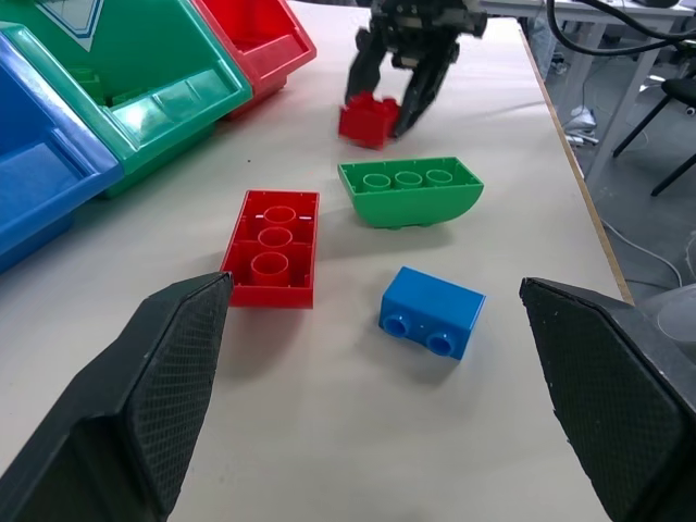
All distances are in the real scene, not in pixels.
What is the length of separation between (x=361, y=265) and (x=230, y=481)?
10.0 cm

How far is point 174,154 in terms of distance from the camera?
25.6 cm

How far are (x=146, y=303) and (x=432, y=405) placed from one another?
3.62 inches

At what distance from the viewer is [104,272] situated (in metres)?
0.175

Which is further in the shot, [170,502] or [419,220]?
[419,220]

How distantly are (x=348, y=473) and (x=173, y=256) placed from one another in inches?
4.71

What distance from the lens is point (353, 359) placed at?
145 millimetres

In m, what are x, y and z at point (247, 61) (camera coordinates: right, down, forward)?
(-0.066, -0.133, 0.284)

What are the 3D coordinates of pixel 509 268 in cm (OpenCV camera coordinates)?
(7.1, 0.3, 18.8)

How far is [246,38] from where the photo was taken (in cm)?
36.6

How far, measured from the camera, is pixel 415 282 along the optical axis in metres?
0.154

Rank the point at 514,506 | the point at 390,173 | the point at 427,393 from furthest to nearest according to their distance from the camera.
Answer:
the point at 390,173
the point at 427,393
the point at 514,506

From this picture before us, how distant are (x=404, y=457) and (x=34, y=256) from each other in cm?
17.2

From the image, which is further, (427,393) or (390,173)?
(390,173)

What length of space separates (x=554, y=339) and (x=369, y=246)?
11.5cm

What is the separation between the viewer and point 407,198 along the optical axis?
19.3cm

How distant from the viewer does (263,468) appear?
114mm

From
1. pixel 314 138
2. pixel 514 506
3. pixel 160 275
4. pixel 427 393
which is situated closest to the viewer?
pixel 514 506

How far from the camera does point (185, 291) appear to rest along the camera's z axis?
81 millimetres

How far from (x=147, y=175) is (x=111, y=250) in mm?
69

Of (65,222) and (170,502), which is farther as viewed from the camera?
(65,222)

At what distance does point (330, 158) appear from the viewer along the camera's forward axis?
0.871 ft

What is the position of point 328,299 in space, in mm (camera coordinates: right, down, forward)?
(-7, 15, 168)
